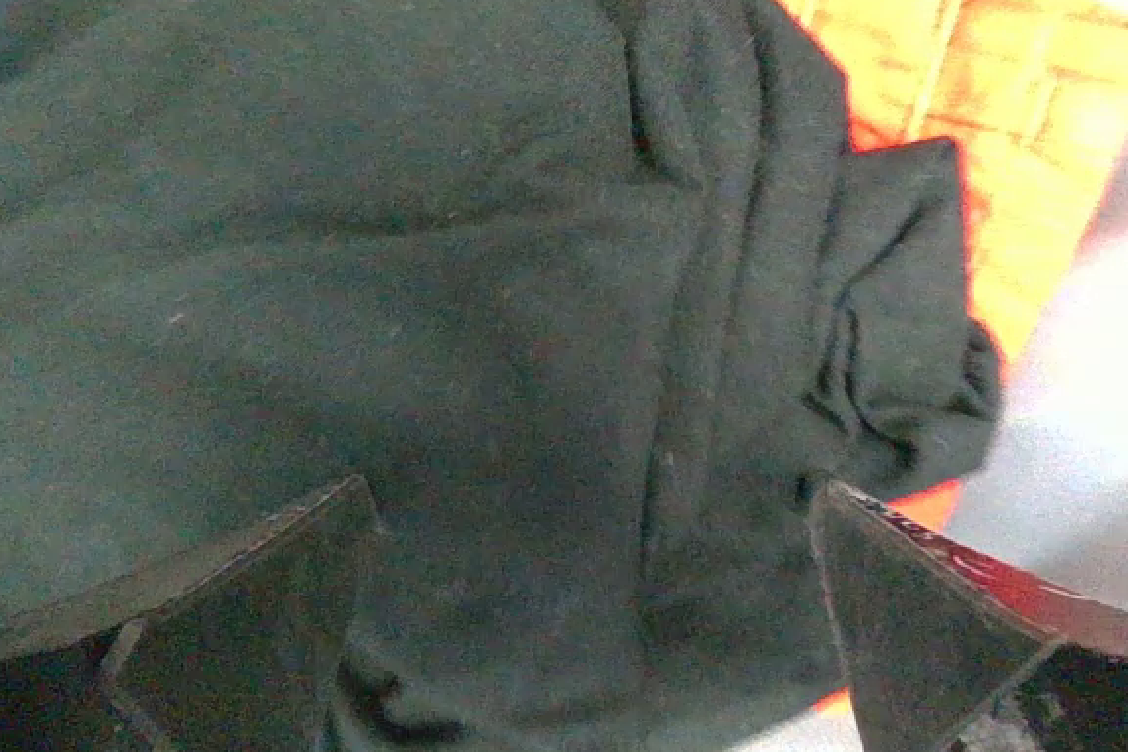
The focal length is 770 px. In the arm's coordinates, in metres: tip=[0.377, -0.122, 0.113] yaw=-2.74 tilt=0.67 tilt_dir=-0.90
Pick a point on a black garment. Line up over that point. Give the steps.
Black garment: pixel (361, 217)
Where the gripper would land: (589, 502)
Error right in the image: about -0.035 m
Error up in the image: about 0.053 m
Image right, in the arm's axes = (cos(yaw), sin(yaw)) = (cos(-2.74), sin(-2.74)) = (-0.920, -0.391)
Image up, in the arm's axes = (-sin(yaw), cos(yaw)) = (0.391, -0.920)
Move = error right * image right + error up * image up = -0.035 * (-0.920, -0.391) + 0.053 * (0.391, -0.920) = (0.053, -0.035) m
Target = tip + move = (0.377, -0.122) + (0.053, -0.035) = (0.430, -0.157) m
Length of the move = sqrt(0.053^2 + (-0.035)^2) = 0.064 m
Already lined up (within 0.02 m)? 0.064 >= 0.02, so no
